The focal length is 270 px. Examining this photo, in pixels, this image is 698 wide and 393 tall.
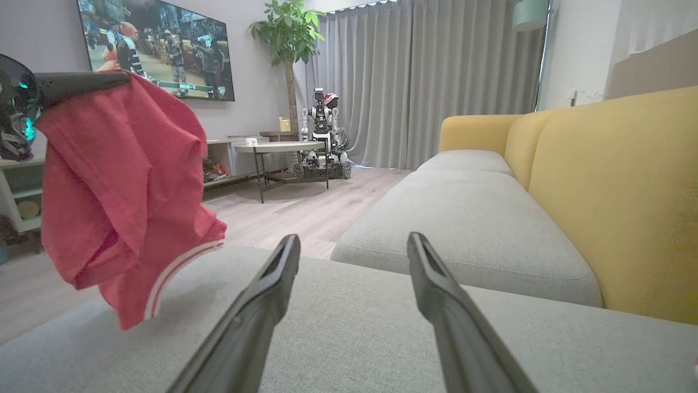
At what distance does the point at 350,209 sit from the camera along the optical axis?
190.4 centimetres

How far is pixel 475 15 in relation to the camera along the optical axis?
2724 mm

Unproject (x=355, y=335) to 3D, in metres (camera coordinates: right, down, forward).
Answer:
(0.007, 0.148, 0.295)

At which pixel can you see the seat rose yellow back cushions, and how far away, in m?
(615, 191), 0.508 m

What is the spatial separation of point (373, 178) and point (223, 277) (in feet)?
8.19

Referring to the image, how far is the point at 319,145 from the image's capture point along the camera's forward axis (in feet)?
7.31

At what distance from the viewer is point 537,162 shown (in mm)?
1171

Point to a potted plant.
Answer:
[286, 33]

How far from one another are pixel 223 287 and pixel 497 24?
3.42 meters

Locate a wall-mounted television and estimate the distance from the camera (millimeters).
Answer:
(158, 48), 1845 millimeters

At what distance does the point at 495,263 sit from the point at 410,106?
3001 mm

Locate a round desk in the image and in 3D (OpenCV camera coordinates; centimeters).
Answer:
(278,147), at (-54.1, -39.1, 204.7)

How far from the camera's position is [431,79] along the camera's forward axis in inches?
120.63

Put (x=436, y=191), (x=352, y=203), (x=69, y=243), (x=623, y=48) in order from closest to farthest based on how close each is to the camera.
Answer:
(x=69, y=243) → (x=436, y=191) → (x=623, y=48) → (x=352, y=203)

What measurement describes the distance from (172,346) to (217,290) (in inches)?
4.35

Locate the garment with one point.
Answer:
(115, 186)

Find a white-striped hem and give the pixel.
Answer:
[174, 270]

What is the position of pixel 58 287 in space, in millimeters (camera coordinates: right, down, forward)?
(-1225, 365, 1069)

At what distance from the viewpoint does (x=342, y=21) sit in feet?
10.72

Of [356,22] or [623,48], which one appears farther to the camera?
[356,22]

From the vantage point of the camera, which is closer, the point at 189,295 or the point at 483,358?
the point at 483,358

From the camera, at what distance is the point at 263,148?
2.02 m

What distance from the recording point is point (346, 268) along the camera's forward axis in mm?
444
